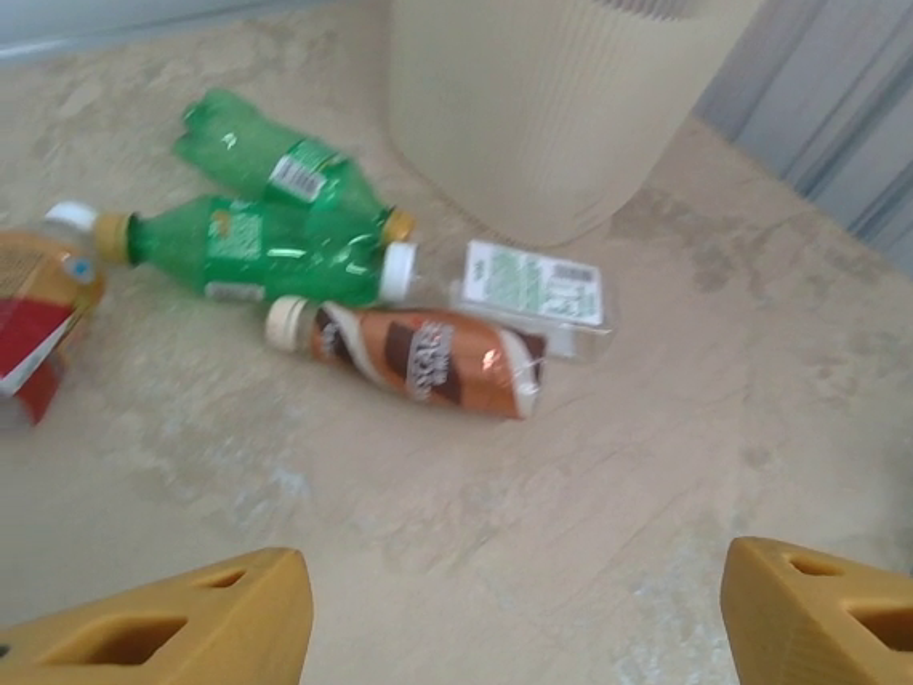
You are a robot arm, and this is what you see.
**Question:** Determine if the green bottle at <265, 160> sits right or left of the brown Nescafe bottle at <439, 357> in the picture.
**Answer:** Left.

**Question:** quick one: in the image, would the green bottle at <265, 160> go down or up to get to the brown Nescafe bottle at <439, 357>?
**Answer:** Down.

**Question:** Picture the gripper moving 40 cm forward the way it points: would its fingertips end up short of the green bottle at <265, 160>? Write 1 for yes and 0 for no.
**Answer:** 0

